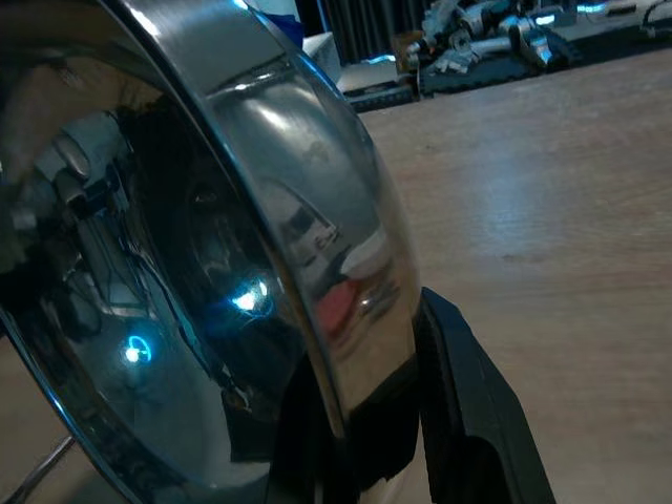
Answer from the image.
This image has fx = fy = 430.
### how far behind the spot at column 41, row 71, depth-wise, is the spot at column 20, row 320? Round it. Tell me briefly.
Something like 0.05 m.

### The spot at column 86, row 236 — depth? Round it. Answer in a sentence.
It's 0.15 m away.

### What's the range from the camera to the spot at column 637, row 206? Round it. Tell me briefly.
0.23 m or so.

